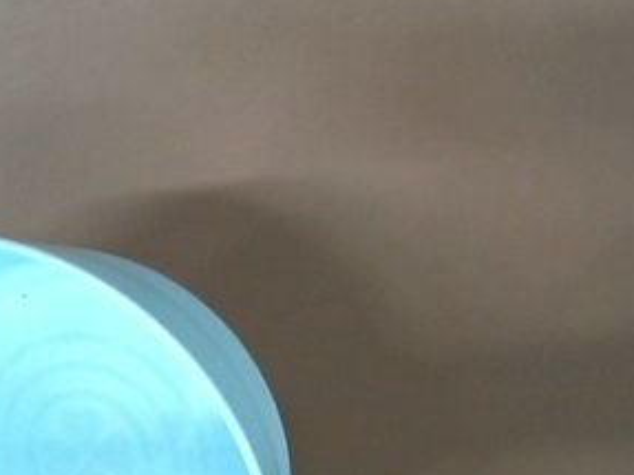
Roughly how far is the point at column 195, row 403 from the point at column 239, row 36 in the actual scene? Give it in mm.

88 millimeters.

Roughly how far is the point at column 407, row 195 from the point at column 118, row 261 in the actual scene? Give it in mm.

73 millimeters.

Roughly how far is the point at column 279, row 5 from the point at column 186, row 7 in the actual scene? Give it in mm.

23 millimeters.

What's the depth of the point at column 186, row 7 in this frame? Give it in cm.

20.8 centimeters.

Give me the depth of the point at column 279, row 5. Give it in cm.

20.5 centimeters.

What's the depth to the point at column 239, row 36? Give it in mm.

208 millimeters.

